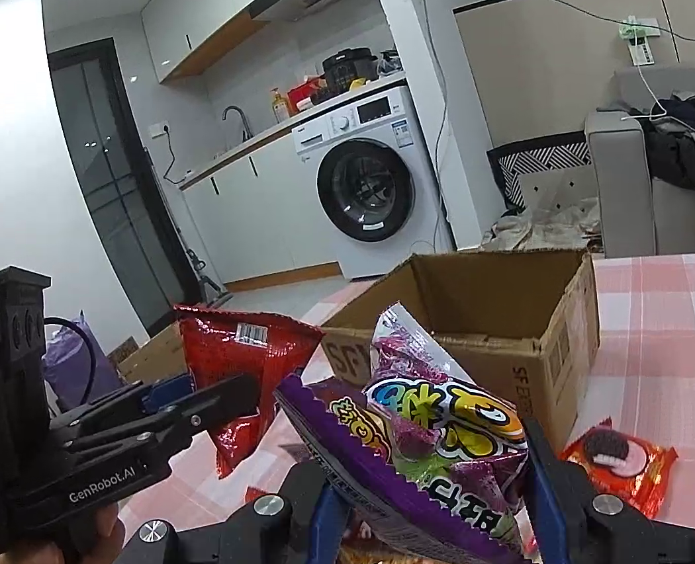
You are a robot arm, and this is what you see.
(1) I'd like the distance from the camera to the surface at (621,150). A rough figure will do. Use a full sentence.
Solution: Looking through the camera, the surface at (621,150) is about 39 in away.
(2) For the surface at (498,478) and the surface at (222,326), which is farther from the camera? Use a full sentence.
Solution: Comparing the surface at (222,326) and the surface at (498,478), the more distant object is the surface at (222,326).
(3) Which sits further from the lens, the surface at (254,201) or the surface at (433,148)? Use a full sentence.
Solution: Between the surface at (433,148) and the surface at (254,201), the one lying at greater depth is the surface at (254,201).
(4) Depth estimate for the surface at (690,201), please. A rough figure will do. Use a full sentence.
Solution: The camera sees the surface at (690,201) at a depth of 36 in.
